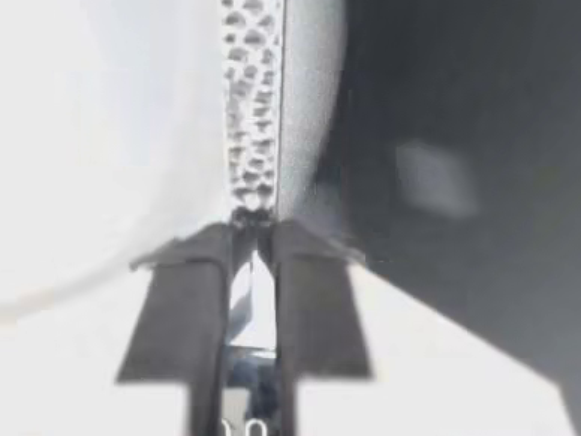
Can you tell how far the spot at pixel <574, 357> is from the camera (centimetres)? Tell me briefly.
It's 26.3 centimetres away.
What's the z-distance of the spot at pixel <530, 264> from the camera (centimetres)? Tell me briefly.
Estimated at 25.7 centimetres.
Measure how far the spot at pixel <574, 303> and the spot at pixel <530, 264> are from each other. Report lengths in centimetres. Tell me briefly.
Roughly 1.6 centimetres.
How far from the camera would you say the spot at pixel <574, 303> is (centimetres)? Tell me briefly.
The spot at pixel <574, 303> sits about 25.8 centimetres away.
